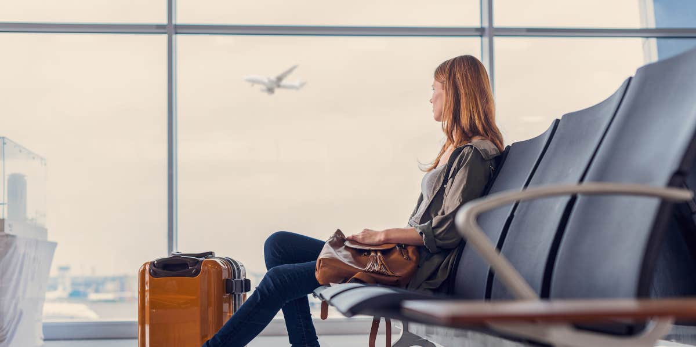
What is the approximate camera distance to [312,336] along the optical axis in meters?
2.29

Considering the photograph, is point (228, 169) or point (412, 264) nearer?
point (412, 264)

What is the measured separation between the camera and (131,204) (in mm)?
3770

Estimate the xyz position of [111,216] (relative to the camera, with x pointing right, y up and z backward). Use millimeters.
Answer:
(-1381, -254, -3781)

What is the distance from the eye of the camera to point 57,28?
3773mm

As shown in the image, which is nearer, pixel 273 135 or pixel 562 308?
pixel 562 308

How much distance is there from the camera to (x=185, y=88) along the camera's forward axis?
3848 mm

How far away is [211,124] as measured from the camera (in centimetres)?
386

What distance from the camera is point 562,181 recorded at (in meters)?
1.51

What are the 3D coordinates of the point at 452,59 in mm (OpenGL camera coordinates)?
(359, 392, -2219)

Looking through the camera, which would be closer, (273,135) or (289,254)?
(289,254)

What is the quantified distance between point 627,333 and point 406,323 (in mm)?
1273

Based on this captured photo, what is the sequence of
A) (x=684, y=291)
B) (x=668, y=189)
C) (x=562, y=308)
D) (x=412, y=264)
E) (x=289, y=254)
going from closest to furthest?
(x=562, y=308)
(x=668, y=189)
(x=684, y=291)
(x=412, y=264)
(x=289, y=254)

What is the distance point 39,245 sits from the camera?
3.56 meters

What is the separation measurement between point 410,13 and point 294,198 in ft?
4.37

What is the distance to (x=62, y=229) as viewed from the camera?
12.3 feet

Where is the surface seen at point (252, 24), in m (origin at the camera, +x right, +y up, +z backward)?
(-0.57, 0.89, -3.87)

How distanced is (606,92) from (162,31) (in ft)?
8.82

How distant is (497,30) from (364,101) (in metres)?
0.90

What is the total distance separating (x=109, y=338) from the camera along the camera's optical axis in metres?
3.64

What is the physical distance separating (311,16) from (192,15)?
703 millimetres

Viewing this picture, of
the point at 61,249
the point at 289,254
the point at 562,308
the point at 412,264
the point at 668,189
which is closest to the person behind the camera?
the point at 562,308

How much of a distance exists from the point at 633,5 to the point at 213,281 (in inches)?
122
